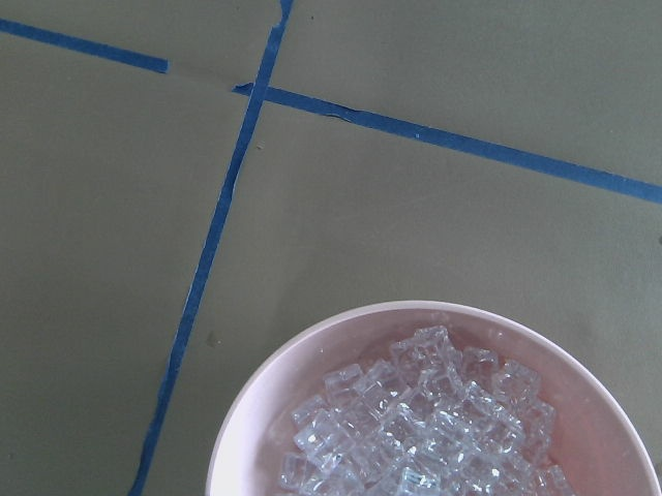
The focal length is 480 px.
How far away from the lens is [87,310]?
1.146ft

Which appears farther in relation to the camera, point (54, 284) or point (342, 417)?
point (54, 284)

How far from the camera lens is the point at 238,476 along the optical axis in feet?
0.834

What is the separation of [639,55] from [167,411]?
388mm

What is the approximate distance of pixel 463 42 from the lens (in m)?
0.311

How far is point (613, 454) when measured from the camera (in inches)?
8.55

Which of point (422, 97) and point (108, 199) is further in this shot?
point (108, 199)

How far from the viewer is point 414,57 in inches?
12.45

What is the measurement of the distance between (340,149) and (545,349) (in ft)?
0.592

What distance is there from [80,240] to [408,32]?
27.5 centimetres

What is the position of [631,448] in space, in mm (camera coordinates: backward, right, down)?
(-202, 127, 86)

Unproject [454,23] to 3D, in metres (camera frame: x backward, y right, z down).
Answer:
(-0.313, 0.080, -0.146)

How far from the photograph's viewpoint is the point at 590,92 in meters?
0.298

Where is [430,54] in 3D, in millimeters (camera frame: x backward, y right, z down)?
(-315, 65, -127)

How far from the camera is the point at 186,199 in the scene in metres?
0.339

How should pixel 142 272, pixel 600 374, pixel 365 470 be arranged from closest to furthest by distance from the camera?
pixel 365 470 < pixel 600 374 < pixel 142 272

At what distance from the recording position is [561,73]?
301mm

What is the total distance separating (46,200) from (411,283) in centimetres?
27.6

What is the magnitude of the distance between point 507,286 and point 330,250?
11.6 centimetres

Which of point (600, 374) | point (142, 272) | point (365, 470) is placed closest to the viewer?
point (365, 470)

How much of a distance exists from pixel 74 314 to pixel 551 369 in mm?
318

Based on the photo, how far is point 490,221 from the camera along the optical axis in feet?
1.002
